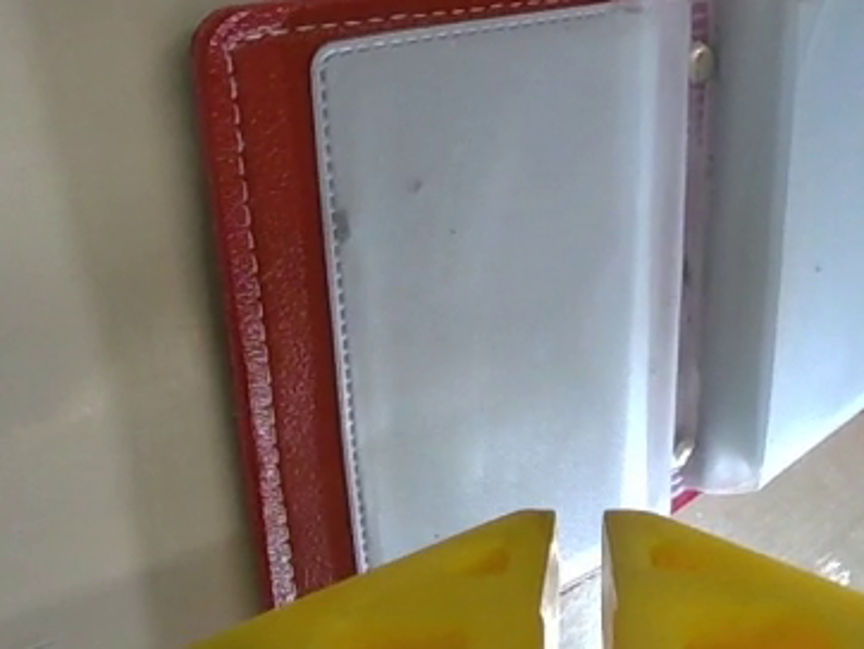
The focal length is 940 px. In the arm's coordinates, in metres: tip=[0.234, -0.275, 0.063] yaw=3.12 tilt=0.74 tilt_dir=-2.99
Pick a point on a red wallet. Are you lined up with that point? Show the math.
Red wallet: pixel (550, 251)
Spot straight below the gripper: (383, 412)
Error right in the picture: about 0.027 m
Error up in the picture: about 0.015 m
Picture right, in the arm's axes = (cos(yaw), sin(yaw)) = (cos(3.12), sin(3.12)) = (-1.000, 0.022)
Picture up, in the arm's axes = (-sin(yaw), cos(yaw)) = (-0.022, -1.000)
Move = error right * picture right + error up * picture up = 0.027 * (-1.000, 0.022) + 0.015 * (-0.022, -1.000) = (-0.027, -0.014) m
New position = tip + move = (0.234, -0.275) + (-0.027, -0.014) = (0.207, -0.289) m
Length of the move = sqrt((-0.027)^2 + (-0.014)^2) = 0.030 m
Lined up (within 0.02 m)? 0.030 >= 0.02, so no
